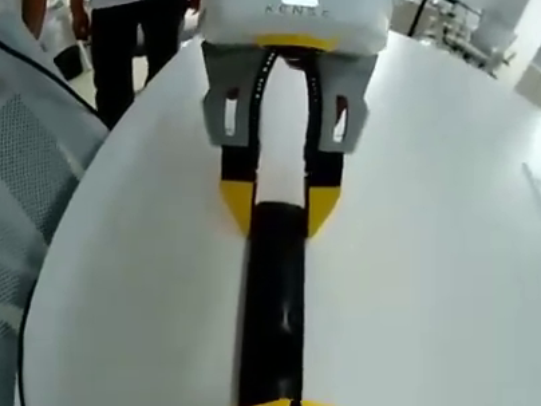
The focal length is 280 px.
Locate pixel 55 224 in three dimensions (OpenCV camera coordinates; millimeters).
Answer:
(-216, 8, 226)

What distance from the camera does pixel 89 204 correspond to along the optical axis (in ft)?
0.720

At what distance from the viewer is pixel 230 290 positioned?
183mm

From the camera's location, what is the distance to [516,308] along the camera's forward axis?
18.2 cm

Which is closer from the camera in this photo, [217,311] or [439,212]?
[217,311]

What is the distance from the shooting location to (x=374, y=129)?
0.991 ft

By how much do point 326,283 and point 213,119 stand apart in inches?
5.15

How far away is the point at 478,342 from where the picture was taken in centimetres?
16.4

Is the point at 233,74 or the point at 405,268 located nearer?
the point at 233,74

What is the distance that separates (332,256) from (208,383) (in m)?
0.125

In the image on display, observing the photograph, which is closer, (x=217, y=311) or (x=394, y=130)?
(x=217, y=311)

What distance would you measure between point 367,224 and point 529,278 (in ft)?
0.680

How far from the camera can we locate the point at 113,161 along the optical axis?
0.822 feet

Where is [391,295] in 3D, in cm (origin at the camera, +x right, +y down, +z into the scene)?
(8.9, 6.5, 18.6)

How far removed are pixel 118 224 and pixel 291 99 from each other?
22.9cm

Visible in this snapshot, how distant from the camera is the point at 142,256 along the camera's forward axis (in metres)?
0.193

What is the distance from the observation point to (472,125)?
358 millimetres

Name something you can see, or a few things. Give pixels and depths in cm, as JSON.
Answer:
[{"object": "remote", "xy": [273, 307], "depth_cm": 16.0}]
